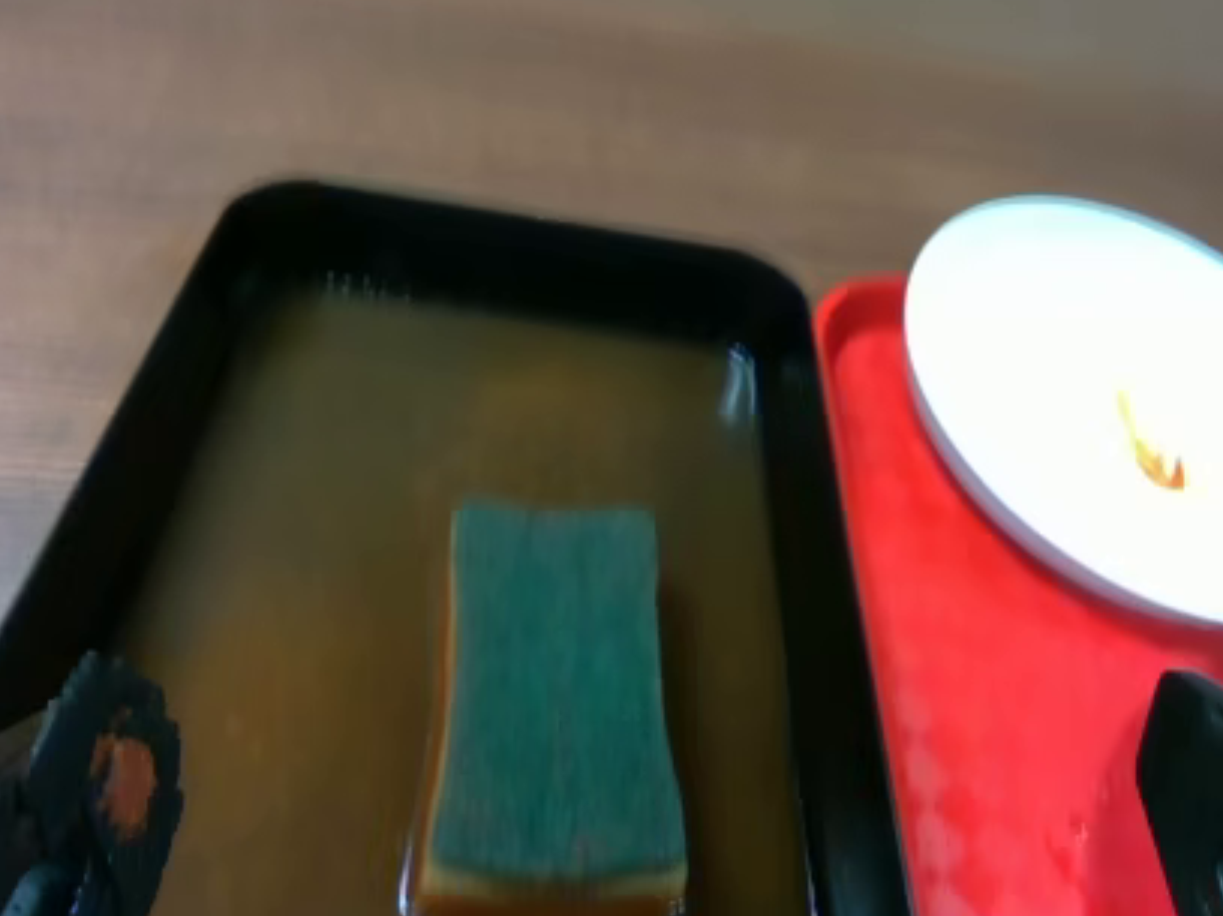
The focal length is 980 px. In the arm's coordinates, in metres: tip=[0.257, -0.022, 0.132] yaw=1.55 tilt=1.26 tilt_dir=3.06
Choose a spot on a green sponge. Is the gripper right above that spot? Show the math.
Green sponge: pixel (557, 797)
Spot straight below the gripper: below the picture
Gap right in the picture: about 0.003 m
Gap up in the picture: about 0.039 m
Picture right, in the arm's axes = (cos(yaw), sin(yaw)) = (cos(1.55), sin(1.55)) = (0.021, 1.000)
Picture up, in the arm's axes = (-sin(yaw), cos(yaw)) = (-1.000, 0.021)
Move = gap right * picture right + gap up * picture up = 0.003 * (0.021, 1.000) + 0.039 * (-1.000, 0.021) = (-0.039, 0.004) m
Goal = tip + move = (0.257, -0.022) + (-0.039, 0.004) = (0.218, -0.018) m
Length of the move = sqrt((-0.039)^2 + 0.004^2) = 0.039 m
Lined up (within 0.02 m)? 0.039 >= 0.02, so no
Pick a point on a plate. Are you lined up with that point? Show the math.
Plate: pixel (1140, 403)
Spot straight below the gripper: below the picture
Gap right in the picture: about 0.211 m
Gap up in the picture: about 0.210 m
Picture right, in the arm's axes = (cos(yaw), sin(yaw)) = (cos(1.55), sin(1.55)) = (0.021, 1.000)
Picture up, in the arm's axes = (-sin(yaw), cos(yaw)) = (-1.000, 0.021)
Move = gap right * picture right + gap up * picture up = 0.211 * (0.021, 1.000) + 0.210 * (-1.000, 0.021) = (-0.206, 0.215) m
Goal = tip + move = (0.257, -0.022) + (-0.206, 0.215) = (0.051, 0.193) m
Length of the move = sqrt((-0.206)^2 + 0.215^2) = 0.298 m
Lined up (within 0.02 m)? 0.298 >= 0.02, so no
